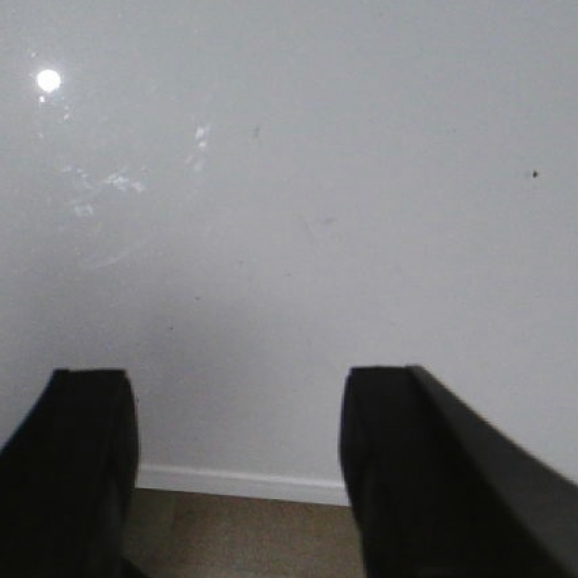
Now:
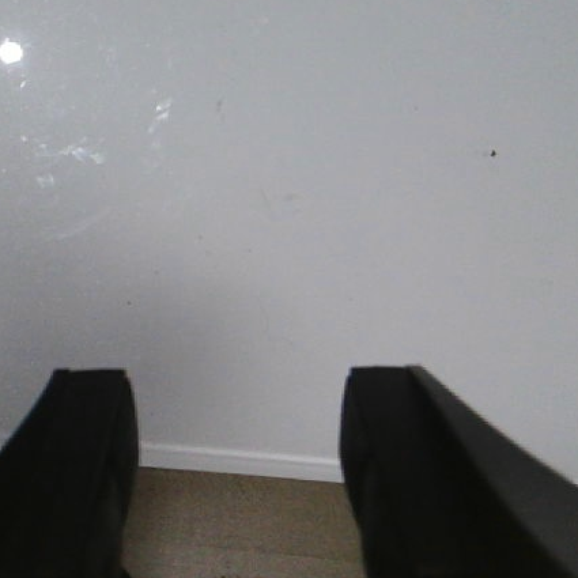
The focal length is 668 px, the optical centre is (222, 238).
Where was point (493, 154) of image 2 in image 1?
[534, 174]
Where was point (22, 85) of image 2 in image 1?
[66, 117]
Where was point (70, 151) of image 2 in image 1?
[111, 180]
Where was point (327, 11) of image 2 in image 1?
[361, 37]
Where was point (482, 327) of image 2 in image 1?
[524, 351]
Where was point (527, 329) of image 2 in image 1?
[570, 354]
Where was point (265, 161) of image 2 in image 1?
[302, 186]
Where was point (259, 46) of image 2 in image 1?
[294, 74]
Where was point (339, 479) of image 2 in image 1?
hidden
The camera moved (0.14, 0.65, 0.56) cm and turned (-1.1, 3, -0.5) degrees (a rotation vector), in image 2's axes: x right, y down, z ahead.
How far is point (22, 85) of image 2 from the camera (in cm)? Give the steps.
Same point in image 1: (66, 117)
Lens distortion: small
Corrected for the turn = (66, 117) rotated by (1.1, -3, 0.5) degrees = (29, 100)
Parallax in y = 100 − 85 = 15 px
Pixels from centre = 100 − 238 = -138 px
Depth = (focal length × move down − pixels from centre × move ahead) ÷ parallax = (668 × 0.65 − (-138) × 0.56) ÷ 15 = (434.2 − (-77.28)) ÷ 15 = 511.48 ÷ 15 = 34.1 cm
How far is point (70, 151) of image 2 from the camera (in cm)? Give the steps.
Same point in image 1: (111, 180)
Lens distortion: small
Corrected for the turn = (111, 180) rotated by (1.1, -3, 0.5) degrees = (75, 165)
Parallax in y = 165 − 151 = 14 px
Pixels from centre = 165 − 238 = -73 px
Depth = (focal length × move down − pixels from centre × move ahead) ÷ parallax = (668 × 0.65 − (-73) × 0.56) ÷ 14 = (434.2 − (-40.88)) ÷ 14 = 475.08 ÷ 14 = 33.9 cm
